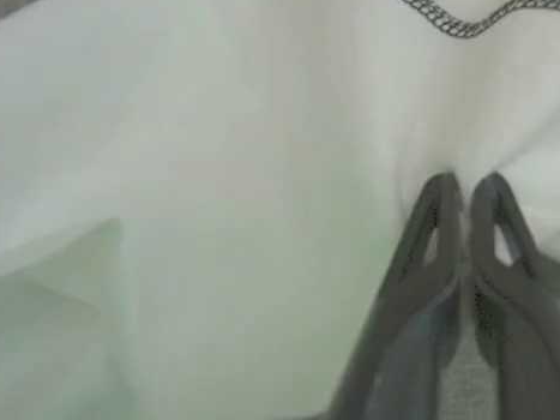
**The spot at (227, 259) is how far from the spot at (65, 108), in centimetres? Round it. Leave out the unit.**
6

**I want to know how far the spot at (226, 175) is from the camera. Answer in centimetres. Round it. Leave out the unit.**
17

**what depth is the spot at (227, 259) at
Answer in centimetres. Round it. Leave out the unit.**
16

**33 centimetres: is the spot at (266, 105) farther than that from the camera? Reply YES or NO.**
NO

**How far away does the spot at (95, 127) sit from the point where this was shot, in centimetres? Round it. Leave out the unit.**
17

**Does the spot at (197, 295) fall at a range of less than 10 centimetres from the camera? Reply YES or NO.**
NO

